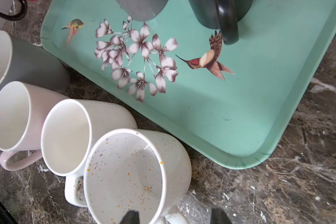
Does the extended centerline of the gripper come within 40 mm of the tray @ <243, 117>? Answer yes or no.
No.
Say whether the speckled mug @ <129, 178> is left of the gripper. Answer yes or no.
Yes.
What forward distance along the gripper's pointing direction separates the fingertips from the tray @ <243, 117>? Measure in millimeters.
Estimated 137 mm.
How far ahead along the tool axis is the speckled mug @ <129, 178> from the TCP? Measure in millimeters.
125 mm in the pointing direction.
